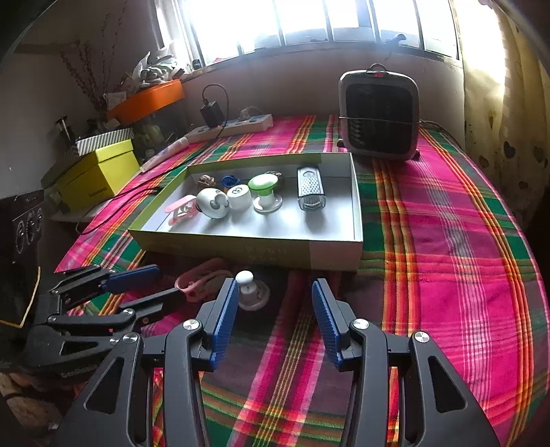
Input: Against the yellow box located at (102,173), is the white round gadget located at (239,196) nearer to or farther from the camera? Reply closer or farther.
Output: closer
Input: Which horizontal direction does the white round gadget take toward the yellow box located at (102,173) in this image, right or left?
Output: left
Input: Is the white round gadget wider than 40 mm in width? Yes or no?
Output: no
